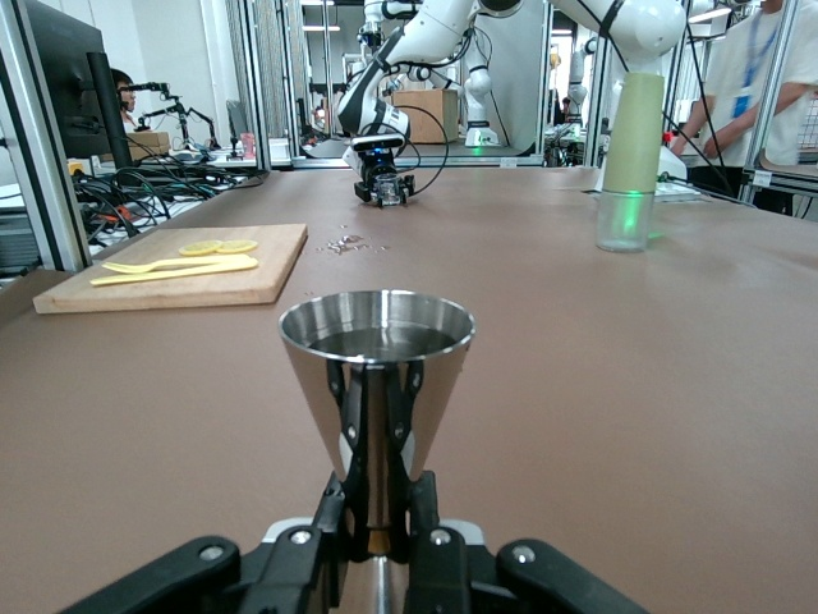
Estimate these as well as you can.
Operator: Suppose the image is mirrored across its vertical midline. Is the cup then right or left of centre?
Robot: left
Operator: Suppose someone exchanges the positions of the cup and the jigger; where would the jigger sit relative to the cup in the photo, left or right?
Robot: right
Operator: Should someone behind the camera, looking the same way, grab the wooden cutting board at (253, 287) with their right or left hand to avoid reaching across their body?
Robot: left
